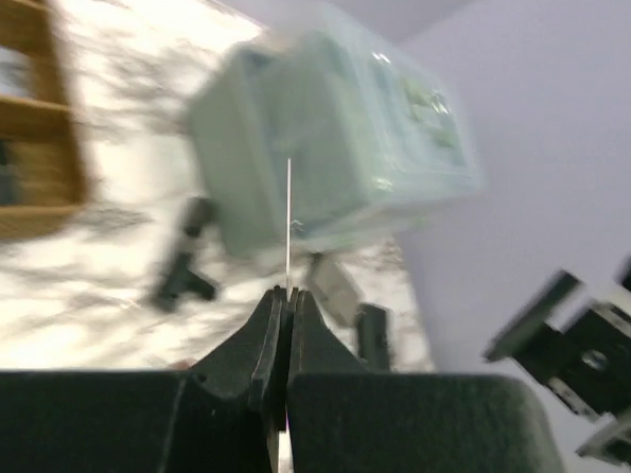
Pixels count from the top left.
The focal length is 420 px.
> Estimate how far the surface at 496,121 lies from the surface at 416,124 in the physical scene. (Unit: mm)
It's about 387 millimeters.
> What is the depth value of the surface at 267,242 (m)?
I'd estimate 0.420 meters.
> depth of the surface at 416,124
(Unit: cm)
The depth is 45.8 centimeters.
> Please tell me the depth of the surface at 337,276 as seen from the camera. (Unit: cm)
The depth is 60.6 centimeters.
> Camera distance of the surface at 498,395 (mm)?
Looks like 32 millimeters.
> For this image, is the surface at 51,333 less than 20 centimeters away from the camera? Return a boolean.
False
